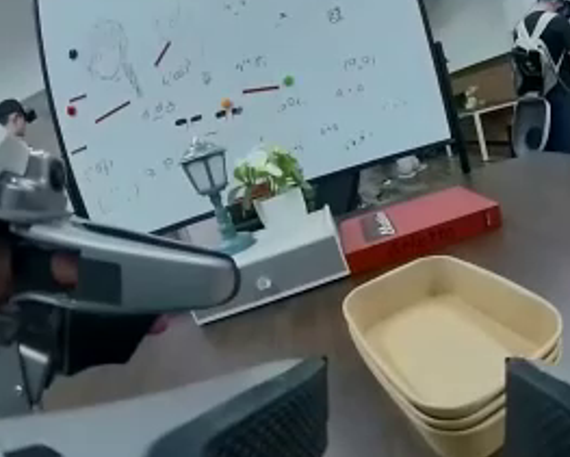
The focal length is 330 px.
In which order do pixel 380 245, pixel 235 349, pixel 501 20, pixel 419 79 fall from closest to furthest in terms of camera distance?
1. pixel 235 349
2. pixel 380 245
3. pixel 419 79
4. pixel 501 20

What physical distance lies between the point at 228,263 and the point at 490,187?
0.642 metres

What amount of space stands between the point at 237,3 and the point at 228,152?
1.427ft

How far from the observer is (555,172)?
20.88 inches

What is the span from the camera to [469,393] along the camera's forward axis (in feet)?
0.617

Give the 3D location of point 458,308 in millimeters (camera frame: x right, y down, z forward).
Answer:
(153, 78, 267)

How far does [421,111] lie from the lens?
0.899m

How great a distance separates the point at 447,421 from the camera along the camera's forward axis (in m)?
0.147

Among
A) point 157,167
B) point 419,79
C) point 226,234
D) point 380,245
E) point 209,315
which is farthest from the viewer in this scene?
point 157,167

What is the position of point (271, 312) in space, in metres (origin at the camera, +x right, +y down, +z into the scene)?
(-0.021, 0.117, 0.471)

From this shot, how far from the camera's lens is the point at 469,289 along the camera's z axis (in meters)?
0.254

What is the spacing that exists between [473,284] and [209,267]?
0.210m

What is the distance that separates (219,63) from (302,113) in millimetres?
279

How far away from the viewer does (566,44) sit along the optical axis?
1285 mm

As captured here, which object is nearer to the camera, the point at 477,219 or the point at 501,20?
the point at 477,219

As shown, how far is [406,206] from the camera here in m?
0.568

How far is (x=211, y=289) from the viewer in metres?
0.176

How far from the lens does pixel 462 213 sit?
443mm

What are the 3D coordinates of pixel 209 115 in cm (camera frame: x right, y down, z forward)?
(-22.9, -31.6, 95.7)

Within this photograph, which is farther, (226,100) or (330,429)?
(226,100)

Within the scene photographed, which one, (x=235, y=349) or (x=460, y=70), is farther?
(x=460, y=70)

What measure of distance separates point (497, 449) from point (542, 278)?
208 millimetres

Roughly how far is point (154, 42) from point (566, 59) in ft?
7.122
